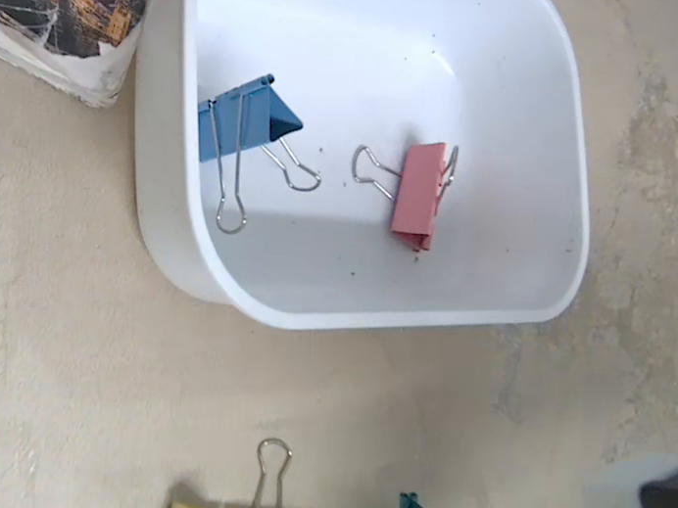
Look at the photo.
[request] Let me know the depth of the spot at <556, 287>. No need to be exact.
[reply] 384 mm
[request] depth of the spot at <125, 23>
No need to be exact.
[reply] 257 mm
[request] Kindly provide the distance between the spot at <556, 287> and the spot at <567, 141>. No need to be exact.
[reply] 75 mm
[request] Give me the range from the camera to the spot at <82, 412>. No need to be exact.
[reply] 253 mm
